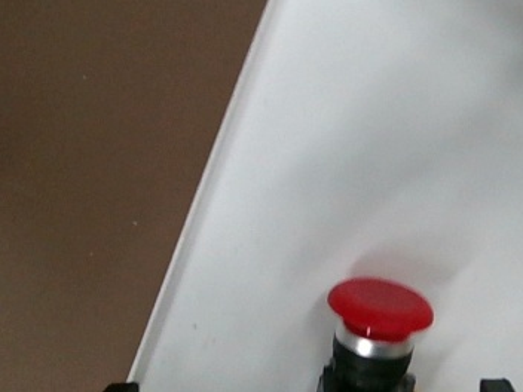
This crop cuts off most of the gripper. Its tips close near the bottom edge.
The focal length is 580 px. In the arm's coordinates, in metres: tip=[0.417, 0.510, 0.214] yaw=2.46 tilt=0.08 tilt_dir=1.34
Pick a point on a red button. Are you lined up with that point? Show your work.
Red button: pixel (382, 311)
Spot straight below the gripper: (313, 284)
Gap right in the image ≈ 0.028 m
Gap up in the image ≈ -0.007 m
Image right, in the arm's axes = (cos(yaw), sin(yaw)) = (cos(2.46), sin(2.46)) = (-0.777, 0.630)
Image up, in the arm's axes = (-sin(yaw), cos(yaw)) = (-0.630, -0.777)
Move = gap right × image right + gap up × image up = 0.028 × (-0.777, 0.630) + (-0.007) × (-0.630, -0.777) = (-0.017, 0.023) m
New position = tip + move = (0.417, 0.510) + (-0.017, 0.023) = (0.400, 0.533) m
Length of the move = √((-0.017)² + 0.023²) = 0.029 m
Lined up (within 0.02 m)? 0.029 ≥ 0.02, so no
